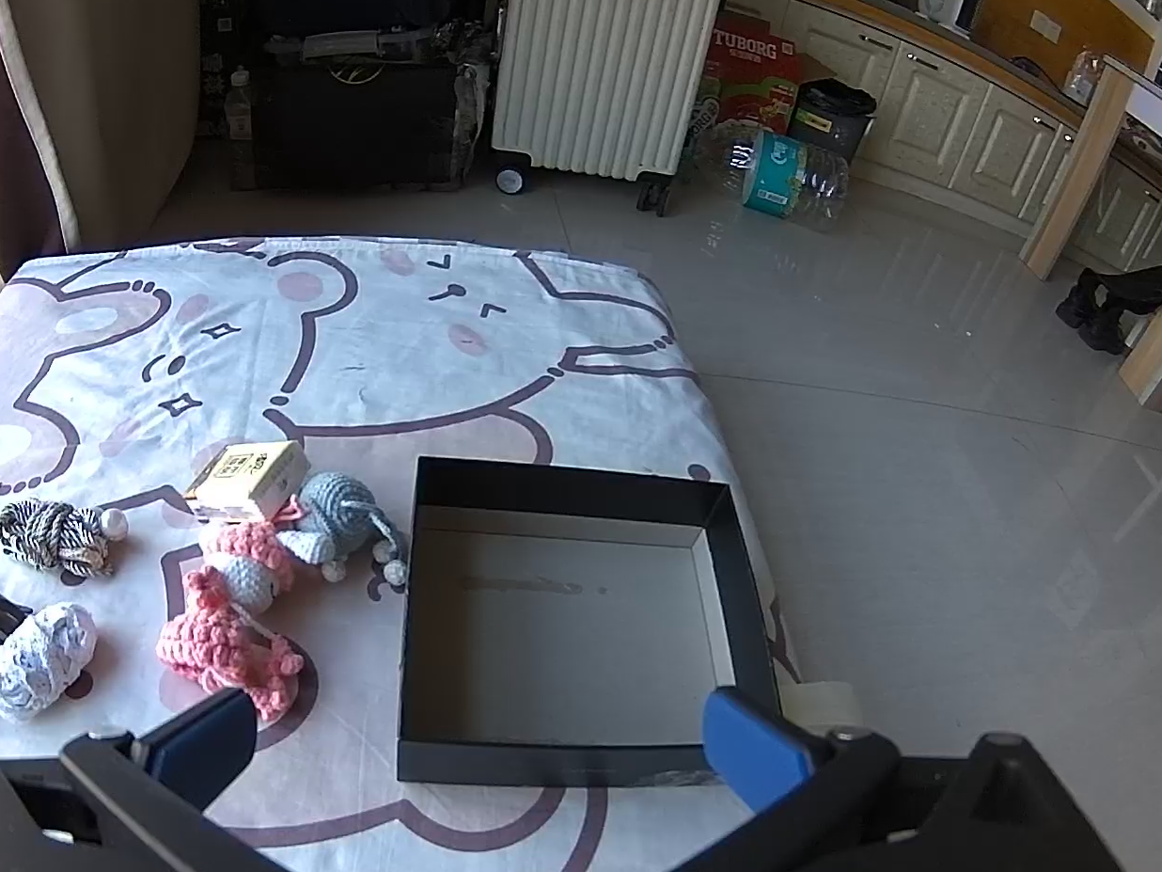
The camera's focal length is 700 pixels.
the black box @ (x=577, y=608) - width: 0.209 m
greater camera distance (the grey-blue crocheted toy @ (x=342, y=515), the pink crocheted doll @ (x=212, y=646)): the grey-blue crocheted toy
the black box @ (x=577, y=608) distance to camera: 0.430 m
